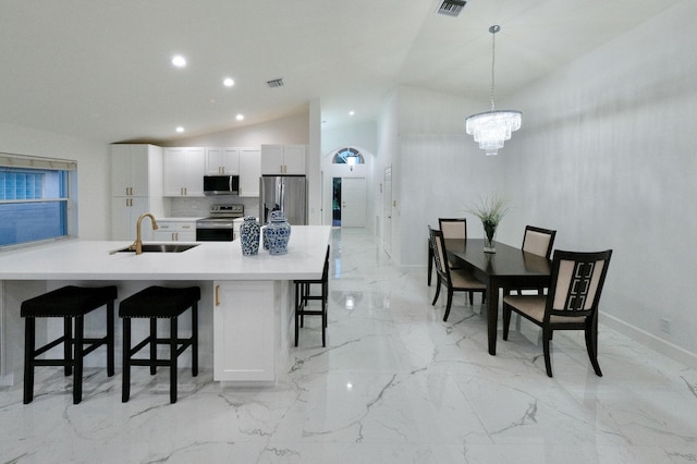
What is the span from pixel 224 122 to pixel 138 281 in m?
4.46

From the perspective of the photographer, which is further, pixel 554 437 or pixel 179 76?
pixel 179 76

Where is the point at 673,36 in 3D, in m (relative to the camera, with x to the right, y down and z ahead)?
(2.59, -1.56, 2.92)

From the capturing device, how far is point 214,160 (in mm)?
6531

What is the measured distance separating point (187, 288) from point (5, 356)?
1202 millimetres

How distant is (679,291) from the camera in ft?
9.53

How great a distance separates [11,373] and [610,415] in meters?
3.72

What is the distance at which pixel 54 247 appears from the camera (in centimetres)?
295

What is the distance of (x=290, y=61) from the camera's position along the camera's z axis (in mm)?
4461

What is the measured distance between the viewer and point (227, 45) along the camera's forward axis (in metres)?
3.70

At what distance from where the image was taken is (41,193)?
4824 mm

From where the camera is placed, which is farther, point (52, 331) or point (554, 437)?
point (52, 331)

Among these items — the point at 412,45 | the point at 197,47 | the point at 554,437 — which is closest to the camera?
the point at 554,437

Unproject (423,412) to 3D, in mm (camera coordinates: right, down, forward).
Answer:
(439, 1060, 2154)

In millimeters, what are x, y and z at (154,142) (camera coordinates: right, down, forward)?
(-3549, -1640, 6688)

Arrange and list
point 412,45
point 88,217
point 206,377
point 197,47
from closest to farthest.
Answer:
point 206,377
point 197,47
point 412,45
point 88,217

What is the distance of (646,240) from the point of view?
3.20m

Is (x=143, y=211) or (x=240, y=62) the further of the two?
(x=143, y=211)

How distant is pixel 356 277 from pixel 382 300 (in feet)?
4.10

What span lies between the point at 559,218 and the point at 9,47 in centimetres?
564

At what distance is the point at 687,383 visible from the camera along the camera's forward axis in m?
2.53

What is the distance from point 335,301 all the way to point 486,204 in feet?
10.4

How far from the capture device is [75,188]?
5340 mm
